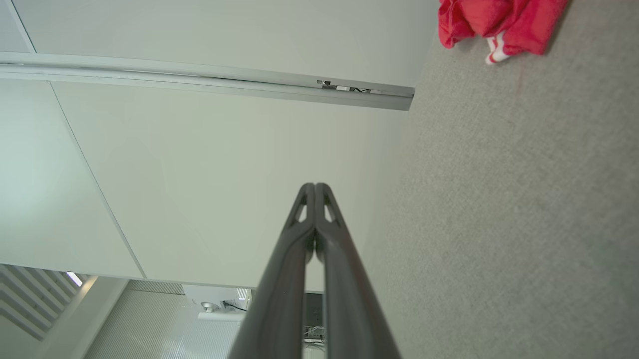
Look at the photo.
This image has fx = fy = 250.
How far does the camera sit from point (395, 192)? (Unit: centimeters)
39.7
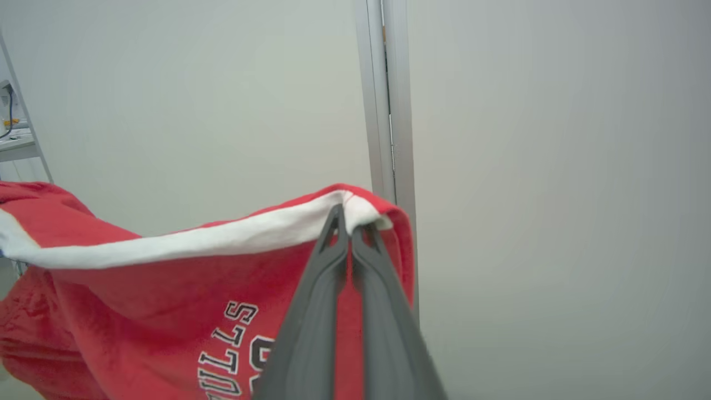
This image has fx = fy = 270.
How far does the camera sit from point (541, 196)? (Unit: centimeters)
38.9
